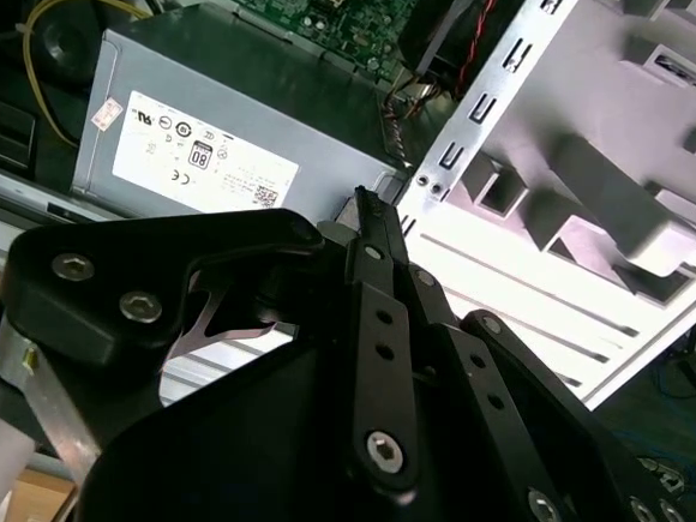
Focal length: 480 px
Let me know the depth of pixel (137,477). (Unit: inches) 2.1 in
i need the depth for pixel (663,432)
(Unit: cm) 178.4 cm
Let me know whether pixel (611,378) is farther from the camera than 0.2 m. yes
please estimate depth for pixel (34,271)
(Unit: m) 0.070 m
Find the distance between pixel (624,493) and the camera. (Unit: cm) 8.0 cm
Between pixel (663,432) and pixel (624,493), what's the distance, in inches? 83.6 in
